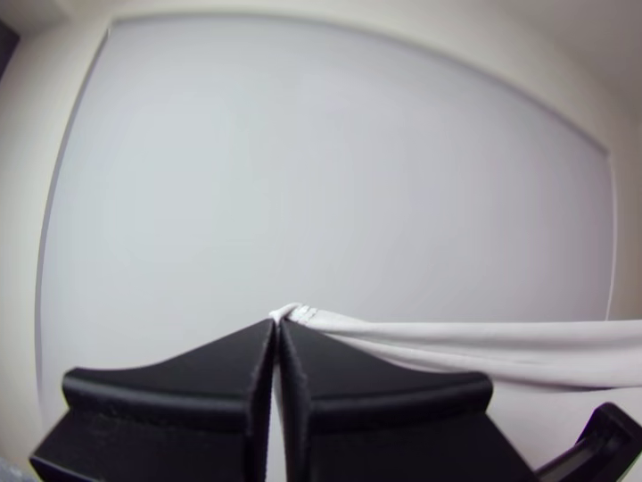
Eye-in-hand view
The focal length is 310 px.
(1) Estimate the distance between the camera and pixel (x=61, y=286).
Solution: 54.5cm
(2) Is the camera more than 40cm away from pixel (x=103, y=120)? (yes/no)
Solution: yes
(3) Are the camera and pixel (x=448, y=154) less than 100cm apart? (yes/no)
Solution: yes
(4) What depth does the camera see pixel (x=333, y=175) at?
Solution: 61.8cm
(5) Where along the depth axis is pixel (x=481, y=40), counting from the camera?
Solution: 66.7cm
